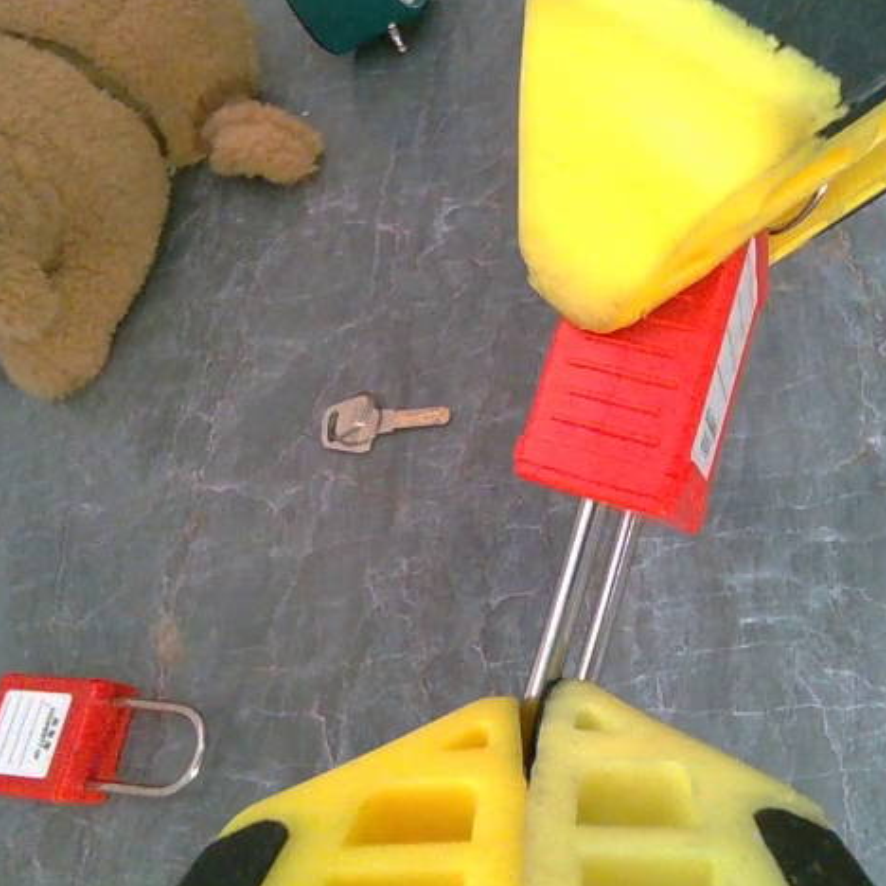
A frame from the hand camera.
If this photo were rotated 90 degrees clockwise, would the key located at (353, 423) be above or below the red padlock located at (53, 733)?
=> below
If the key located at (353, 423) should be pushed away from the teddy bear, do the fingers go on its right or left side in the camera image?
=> left
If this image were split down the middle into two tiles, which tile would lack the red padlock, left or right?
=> right
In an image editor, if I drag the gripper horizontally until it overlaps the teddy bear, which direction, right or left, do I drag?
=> left
